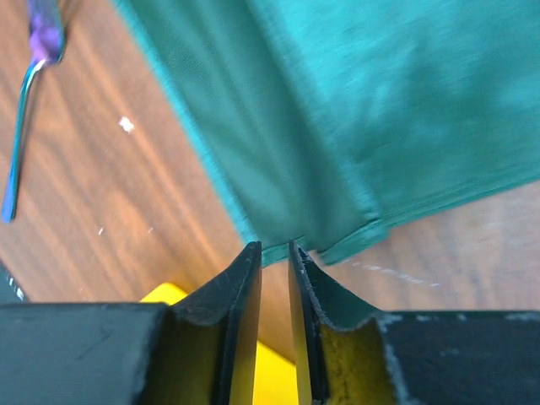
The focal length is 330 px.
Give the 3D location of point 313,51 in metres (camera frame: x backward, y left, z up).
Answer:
(-0.135, -0.015, 0.064)

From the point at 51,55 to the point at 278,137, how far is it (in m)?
0.141

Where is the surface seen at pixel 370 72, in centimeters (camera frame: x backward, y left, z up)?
(-13.0, -3.7, 5.3)

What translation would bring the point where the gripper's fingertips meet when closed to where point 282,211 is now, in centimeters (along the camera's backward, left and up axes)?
(-1.4, -0.4, 1.6)

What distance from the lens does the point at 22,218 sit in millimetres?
264

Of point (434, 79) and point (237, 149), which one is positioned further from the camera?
point (237, 149)

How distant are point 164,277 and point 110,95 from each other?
12.0cm

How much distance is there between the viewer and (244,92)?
14.7cm

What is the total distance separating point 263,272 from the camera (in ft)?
0.634

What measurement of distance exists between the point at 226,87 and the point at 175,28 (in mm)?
36

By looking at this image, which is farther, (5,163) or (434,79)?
(5,163)

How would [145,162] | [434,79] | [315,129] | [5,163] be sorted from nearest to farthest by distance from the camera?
1. [434,79]
2. [315,129]
3. [145,162]
4. [5,163]

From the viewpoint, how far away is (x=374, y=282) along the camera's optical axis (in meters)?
0.168

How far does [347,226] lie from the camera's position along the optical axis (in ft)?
0.497

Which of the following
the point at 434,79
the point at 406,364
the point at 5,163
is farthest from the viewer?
the point at 5,163

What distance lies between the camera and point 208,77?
154 millimetres

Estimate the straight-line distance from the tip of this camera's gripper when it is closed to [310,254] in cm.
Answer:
2.3

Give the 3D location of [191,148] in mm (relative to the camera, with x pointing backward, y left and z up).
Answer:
(-177, 46, 32)

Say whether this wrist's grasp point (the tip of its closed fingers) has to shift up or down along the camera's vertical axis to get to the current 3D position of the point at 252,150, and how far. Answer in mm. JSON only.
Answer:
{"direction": "up", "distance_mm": 45}

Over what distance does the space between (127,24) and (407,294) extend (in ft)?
0.625

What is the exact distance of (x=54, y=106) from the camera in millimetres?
201

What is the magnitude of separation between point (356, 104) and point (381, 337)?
0.121 m

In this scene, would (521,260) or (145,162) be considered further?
(145,162)

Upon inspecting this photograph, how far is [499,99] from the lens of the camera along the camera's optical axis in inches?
4.64

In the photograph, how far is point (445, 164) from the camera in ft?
0.437

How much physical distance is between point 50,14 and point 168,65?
7.2cm

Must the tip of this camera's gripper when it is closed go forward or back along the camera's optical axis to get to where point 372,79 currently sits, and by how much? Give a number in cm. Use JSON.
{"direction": "back", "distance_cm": 1.9}
